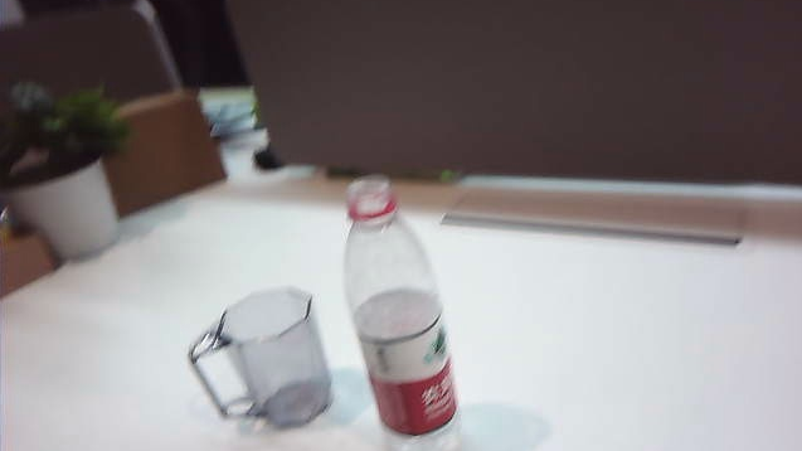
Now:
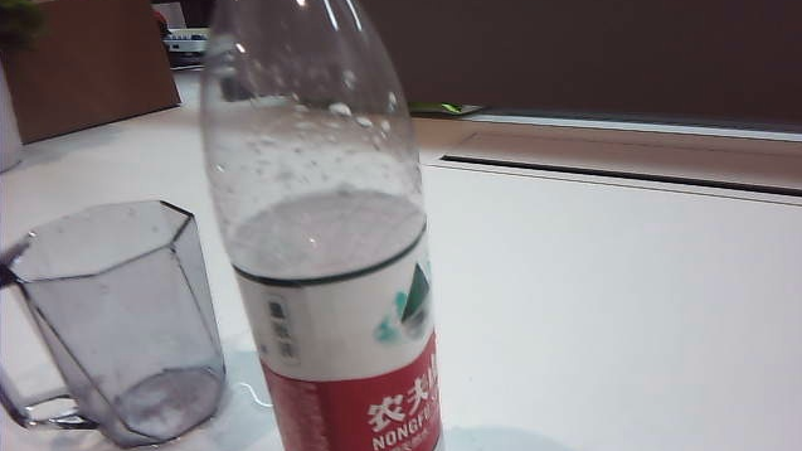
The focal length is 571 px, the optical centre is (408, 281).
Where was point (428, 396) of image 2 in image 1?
[449, 386]
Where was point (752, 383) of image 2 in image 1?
[630, 366]
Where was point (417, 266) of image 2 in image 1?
[439, 328]
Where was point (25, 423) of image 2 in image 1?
[226, 415]
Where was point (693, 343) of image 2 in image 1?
[600, 345]
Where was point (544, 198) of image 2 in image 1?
[517, 248]
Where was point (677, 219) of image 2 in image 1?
[604, 260]
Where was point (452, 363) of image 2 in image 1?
[461, 368]
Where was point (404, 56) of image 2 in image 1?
[408, 136]
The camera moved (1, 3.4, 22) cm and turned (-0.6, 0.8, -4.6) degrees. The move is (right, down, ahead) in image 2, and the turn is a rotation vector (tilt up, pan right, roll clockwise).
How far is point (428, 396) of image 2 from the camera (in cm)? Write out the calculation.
Match in image 1: (449, 386)
Lens distortion: small
With the camera's turn undone = (449, 386) rotated by (0.6, -0.8, 4.6) degrees = (433, 382)
Shift in y = 382 - 396 = -14 px
Pixels from centre = 382 - 281 = 101 px
Depth = (focal length × move down - pixels from centre × move ahead) / shift = (571 × 3.4 - 101 × 22) / (-14) = (1941.4 - 2222) / (-14) = -280.6 / (-14) = 20.0 cm
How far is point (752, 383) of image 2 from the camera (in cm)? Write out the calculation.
Match in image 1: (630, 366)
Lens distortion: small
With the camera's turn undone = (630, 366) rotated by (0.6, -0.8, 4.6) degrees = (613, 377)
Shift in x = 613 - 752 = -139 px
Pixels from centre = 613 - 408 = 205 px
Depth = (focal length × move right - pixels from centre × move ahead) / shift = (571 × 1 - 205 × 22) / (-139) = (571 - 4510) / (-139) = -3939 / (-139) = 28.3 cm
